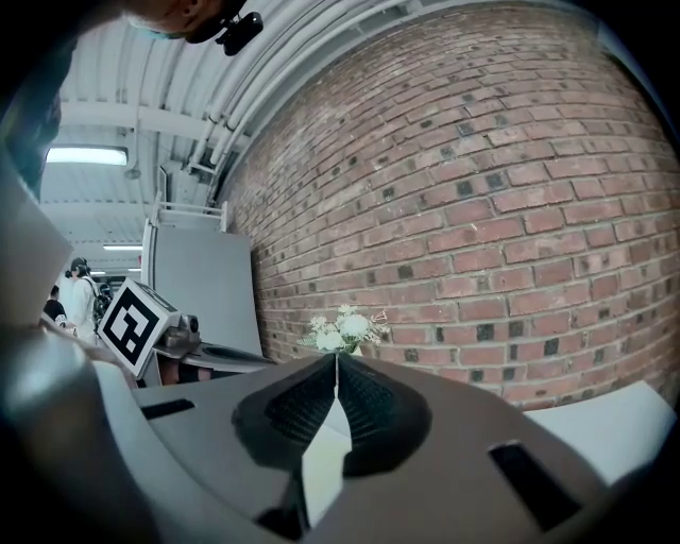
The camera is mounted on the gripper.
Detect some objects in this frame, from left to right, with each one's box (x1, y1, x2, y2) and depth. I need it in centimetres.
1. gray partition panel: [152, 226, 261, 355], 64.5 cm
2. white flower bouquet: [298, 305, 390, 354], 40.0 cm

